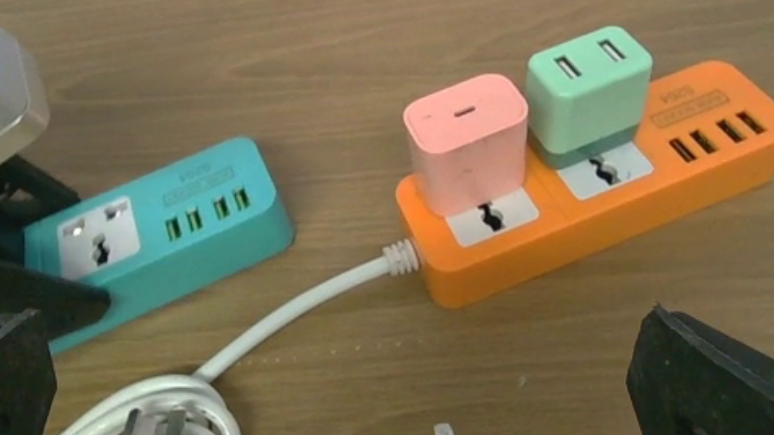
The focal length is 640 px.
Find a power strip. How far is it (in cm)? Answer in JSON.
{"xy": [153, 240], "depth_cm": 26.8}
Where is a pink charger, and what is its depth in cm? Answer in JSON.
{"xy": [465, 129], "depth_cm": 22.5}
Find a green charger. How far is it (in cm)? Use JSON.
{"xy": [585, 82], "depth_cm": 22.5}
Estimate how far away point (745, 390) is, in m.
0.070
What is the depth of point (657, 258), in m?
0.257
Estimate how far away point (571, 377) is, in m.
0.233
